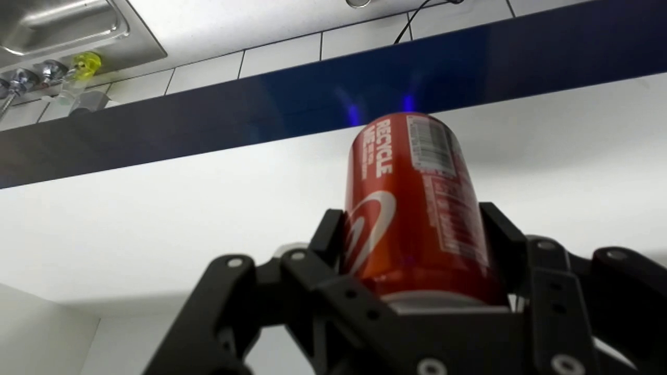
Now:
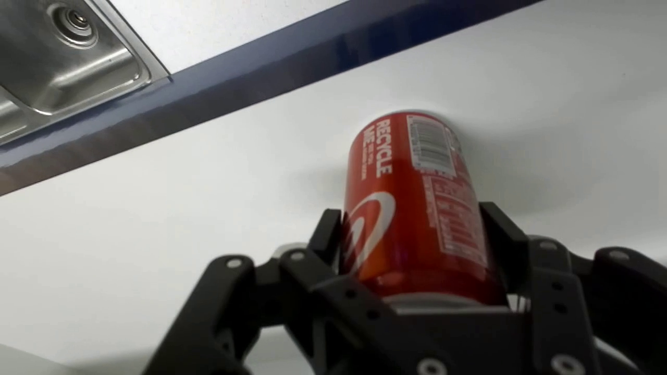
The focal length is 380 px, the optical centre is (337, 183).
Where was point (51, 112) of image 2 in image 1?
[22, 52]
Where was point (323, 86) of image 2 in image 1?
[289, 143]
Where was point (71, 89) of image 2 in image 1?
[43, 30]
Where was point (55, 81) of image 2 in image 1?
[26, 19]
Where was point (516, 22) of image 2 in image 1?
hidden
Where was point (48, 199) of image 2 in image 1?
[71, 189]
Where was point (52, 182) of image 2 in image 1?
[77, 179]
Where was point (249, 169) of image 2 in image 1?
[232, 184]
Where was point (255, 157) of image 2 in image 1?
[237, 177]
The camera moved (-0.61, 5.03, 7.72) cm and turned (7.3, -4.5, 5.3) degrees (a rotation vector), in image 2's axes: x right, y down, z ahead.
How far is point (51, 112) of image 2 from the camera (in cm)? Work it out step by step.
In image 1: (22, 52)
Lens distortion: small
Corrected for the turn = (22, 52) rotated by (-7.3, 4.5, -5.3) degrees = (70, 135)
Parallax in y = 135 - 112 = 23 px
Pixels from centre = 135 - 183 = -48 px
Depth = (focal length * move down - pixels from centre * move ahead) / parallax = (380 * 5.03 - (-48) * 7.72) / 23 = (1911.4 - (-370.56)) / 23 = 2281.96 / 23 = 99.2 cm
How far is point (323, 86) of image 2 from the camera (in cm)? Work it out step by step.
In image 1: (289, 143)
Lens distortion: small
Corrected for the turn = (289, 143) rotated by (-7.3, 4.5, -5.3) degrees = (318, 195)
Parallax in y = 195 - 86 = 109 px
Pixels from centre = 195 - 183 = 12 px
Depth = (focal length * move down - pixels from centre * move ahead) / parallax = (380 * 5.03 - 12 * 7.72) / 109 = (1911.4 - 92.64) / 109 = 1818.76 / 109 = 16.7 cm
